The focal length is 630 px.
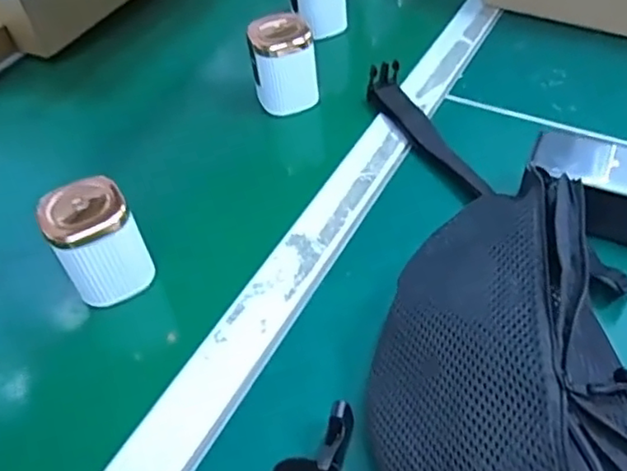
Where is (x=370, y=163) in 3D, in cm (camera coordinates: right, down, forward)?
(4.8, -6.0, 52.4)

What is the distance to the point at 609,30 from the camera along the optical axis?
0.617 meters

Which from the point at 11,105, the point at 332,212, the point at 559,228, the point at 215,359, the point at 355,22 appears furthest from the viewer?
the point at 355,22

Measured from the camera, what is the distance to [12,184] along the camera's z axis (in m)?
0.672

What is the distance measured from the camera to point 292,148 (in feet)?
2.162

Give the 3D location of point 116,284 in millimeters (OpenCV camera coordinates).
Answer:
(-137, 34, 449)

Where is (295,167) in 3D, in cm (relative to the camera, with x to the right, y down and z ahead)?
(-1.8, -7.2, 66.5)

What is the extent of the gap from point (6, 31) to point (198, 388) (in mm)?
492

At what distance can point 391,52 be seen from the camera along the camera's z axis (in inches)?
31.96

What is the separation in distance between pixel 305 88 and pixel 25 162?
0.315m

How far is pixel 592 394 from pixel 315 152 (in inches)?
17.56

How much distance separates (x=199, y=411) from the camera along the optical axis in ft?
1.274

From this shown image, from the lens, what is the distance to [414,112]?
0.547 metres

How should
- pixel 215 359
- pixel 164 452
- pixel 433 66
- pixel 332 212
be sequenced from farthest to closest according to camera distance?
1. pixel 433 66
2. pixel 332 212
3. pixel 215 359
4. pixel 164 452

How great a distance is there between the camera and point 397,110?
54.8cm

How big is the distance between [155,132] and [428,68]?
0.271 meters

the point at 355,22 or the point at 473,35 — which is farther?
the point at 355,22

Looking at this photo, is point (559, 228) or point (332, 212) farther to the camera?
point (332, 212)

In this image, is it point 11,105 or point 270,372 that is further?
point 11,105

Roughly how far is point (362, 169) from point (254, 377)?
0.203 meters

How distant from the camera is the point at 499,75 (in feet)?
1.954

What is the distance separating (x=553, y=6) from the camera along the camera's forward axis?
0.635 metres

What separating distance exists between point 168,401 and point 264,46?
311 mm
